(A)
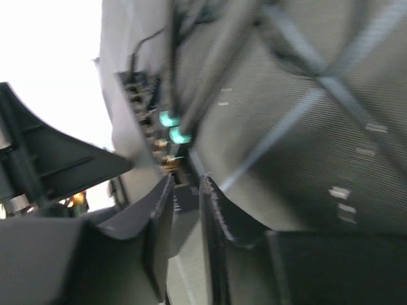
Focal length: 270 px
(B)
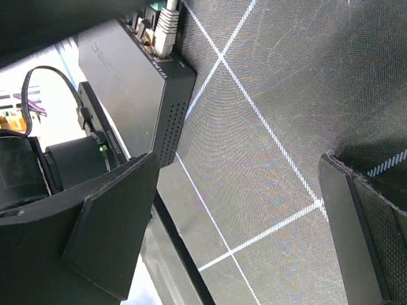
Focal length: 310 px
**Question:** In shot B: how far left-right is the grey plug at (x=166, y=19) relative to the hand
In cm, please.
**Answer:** 4.8 to the left

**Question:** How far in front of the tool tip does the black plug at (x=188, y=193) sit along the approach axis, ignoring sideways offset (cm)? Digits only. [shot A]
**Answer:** 1.4

